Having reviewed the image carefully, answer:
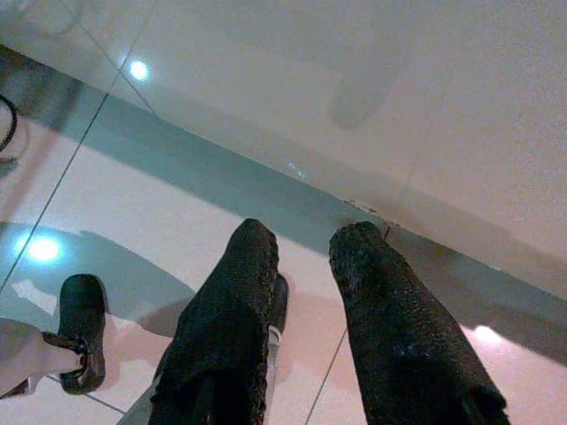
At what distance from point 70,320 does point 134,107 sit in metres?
0.385

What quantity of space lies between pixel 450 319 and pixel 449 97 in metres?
0.158

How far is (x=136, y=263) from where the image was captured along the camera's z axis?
628mm

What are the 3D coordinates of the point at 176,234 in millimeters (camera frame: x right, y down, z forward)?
(-189, 43, 632)

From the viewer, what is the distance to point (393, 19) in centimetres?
15.8

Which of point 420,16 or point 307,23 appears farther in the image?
point 307,23

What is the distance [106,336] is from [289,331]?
12.40 inches

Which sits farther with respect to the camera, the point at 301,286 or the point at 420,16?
the point at 301,286

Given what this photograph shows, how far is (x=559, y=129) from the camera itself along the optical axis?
0.575 feet

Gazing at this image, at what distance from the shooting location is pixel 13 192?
638 millimetres

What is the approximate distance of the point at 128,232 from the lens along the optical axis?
0.633 m

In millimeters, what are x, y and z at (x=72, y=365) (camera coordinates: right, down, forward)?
(-305, 224, 513)

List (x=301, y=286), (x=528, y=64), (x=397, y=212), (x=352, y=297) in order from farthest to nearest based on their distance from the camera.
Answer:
1. (x=301, y=286)
2. (x=397, y=212)
3. (x=528, y=64)
4. (x=352, y=297)

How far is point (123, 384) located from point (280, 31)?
24.72 inches

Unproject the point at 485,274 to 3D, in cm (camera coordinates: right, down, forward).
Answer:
(35.1, 11.3, 61.6)

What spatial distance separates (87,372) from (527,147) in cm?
63.3

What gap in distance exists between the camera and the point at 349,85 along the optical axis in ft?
0.730

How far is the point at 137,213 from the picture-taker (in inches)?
25.06

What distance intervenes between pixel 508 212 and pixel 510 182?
6.4 centimetres

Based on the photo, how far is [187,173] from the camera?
64.4 cm

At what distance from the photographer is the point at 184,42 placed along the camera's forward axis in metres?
0.279

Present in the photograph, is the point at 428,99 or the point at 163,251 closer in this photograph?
the point at 428,99

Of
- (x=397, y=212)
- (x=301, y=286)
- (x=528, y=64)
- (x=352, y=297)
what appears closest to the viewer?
(x=352, y=297)
